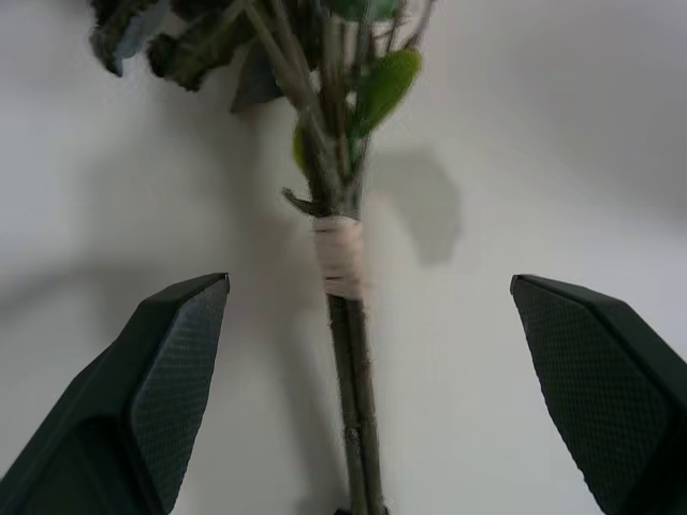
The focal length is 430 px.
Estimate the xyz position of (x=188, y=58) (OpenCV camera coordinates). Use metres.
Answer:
(-0.041, -0.053, 0.111)

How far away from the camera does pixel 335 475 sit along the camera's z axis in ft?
0.409

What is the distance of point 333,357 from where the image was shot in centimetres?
12.4

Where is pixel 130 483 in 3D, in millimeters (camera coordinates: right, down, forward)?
(-31, 32, 60)

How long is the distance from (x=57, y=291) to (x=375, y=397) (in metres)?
0.094

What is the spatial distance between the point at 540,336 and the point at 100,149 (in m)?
0.123

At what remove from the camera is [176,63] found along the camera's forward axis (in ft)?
0.364

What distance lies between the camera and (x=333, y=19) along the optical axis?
0.102 m

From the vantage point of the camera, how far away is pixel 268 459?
119 millimetres

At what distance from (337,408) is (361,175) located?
6.7 centimetres

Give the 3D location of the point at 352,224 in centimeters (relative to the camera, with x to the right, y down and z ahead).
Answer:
(0.3, -0.9, 11.0)

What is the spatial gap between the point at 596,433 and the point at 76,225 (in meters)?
0.131

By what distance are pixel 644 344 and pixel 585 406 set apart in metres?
0.016

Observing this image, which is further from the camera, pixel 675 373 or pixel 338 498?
pixel 338 498

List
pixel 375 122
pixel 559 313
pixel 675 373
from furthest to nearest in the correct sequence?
1. pixel 375 122
2. pixel 559 313
3. pixel 675 373

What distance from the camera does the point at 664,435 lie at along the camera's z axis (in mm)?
58

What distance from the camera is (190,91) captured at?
0.395ft

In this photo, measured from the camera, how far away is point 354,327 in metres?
0.115

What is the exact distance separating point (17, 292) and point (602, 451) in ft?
0.457

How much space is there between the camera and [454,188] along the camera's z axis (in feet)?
0.443

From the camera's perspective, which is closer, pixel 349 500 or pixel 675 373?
pixel 675 373

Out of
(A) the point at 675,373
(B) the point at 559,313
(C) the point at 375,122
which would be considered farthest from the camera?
(C) the point at 375,122
